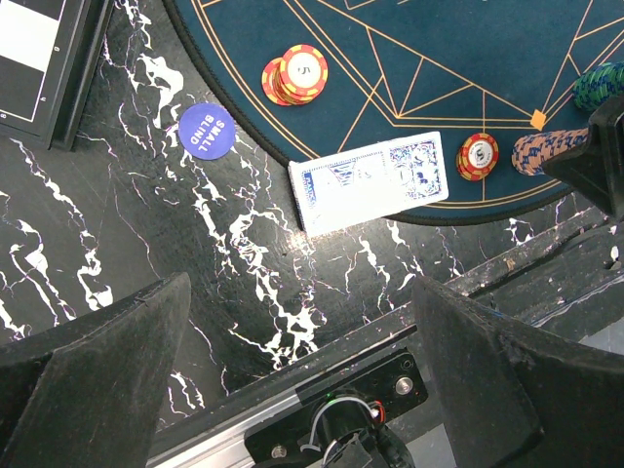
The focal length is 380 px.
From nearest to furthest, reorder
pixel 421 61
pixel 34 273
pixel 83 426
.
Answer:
pixel 83 426 → pixel 34 273 → pixel 421 61

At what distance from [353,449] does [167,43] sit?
0.361 metres

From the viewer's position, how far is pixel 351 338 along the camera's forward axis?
39.8 cm

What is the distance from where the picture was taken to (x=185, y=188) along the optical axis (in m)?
0.336

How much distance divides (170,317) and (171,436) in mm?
313

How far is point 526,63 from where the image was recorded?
375 mm

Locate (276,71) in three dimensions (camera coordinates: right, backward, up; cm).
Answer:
(-2.3, -31.4, 13.7)

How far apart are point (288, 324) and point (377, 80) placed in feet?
0.810

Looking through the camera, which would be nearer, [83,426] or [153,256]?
[83,426]

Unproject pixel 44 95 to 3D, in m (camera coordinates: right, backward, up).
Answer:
(-0.183, -0.265, 0.100)

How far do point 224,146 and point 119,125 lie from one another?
88 millimetres

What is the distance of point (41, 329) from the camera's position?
0.333 meters

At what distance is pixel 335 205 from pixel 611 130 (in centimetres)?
19.8

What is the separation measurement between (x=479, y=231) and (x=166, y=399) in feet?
1.186

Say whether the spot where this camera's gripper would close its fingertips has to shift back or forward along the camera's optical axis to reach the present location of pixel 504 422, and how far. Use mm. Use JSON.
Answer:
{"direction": "back", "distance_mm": 68}

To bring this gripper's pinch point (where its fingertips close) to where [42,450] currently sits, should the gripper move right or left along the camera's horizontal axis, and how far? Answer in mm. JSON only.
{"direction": "left", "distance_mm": 47}

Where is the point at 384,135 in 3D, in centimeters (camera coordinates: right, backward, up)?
(7.5, -35.9, 9.6)

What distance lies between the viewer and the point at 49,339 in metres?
0.083

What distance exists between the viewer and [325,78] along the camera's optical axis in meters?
0.316

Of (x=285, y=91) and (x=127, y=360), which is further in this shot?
(x=285, y=91)

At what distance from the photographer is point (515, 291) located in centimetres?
43.2

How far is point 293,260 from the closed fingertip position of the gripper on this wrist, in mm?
220

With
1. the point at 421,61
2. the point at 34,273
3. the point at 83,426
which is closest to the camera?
the point at 83,426

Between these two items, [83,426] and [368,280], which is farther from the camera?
[368,280]

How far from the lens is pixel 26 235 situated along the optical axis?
0.317 m

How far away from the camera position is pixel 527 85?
380mm

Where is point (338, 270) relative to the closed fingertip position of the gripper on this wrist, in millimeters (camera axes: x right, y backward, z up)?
(36, -231, -15)
